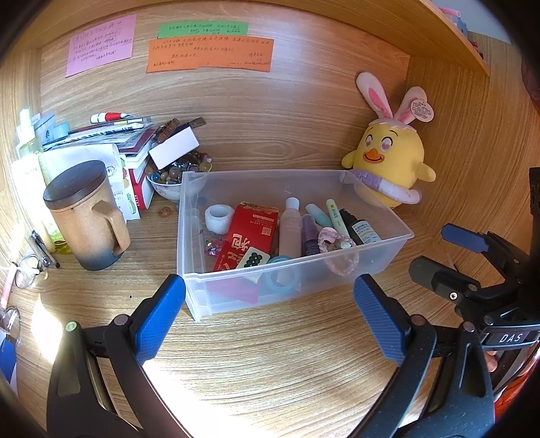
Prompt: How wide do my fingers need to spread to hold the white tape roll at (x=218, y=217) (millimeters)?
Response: I'd estimate 36 mm.

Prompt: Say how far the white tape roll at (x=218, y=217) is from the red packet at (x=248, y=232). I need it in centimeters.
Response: 4.5 cm or so.

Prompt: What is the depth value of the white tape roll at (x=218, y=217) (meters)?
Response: It's 0.257 m away.

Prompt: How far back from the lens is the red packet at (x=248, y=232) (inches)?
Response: About 9.7 in from the camera.

